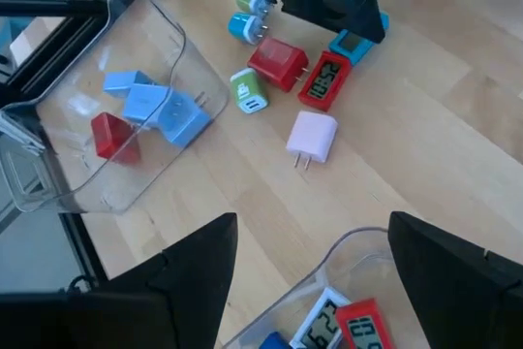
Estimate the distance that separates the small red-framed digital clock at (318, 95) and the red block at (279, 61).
about 6.2 cm
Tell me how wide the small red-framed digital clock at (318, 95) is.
about 3.7 cm
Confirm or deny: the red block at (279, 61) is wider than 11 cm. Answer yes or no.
no
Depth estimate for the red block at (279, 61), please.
about 36.1 cm
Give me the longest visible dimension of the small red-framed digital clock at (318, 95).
about 6.5 cm
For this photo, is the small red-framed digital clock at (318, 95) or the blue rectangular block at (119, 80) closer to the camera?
the small red-framed digital clock
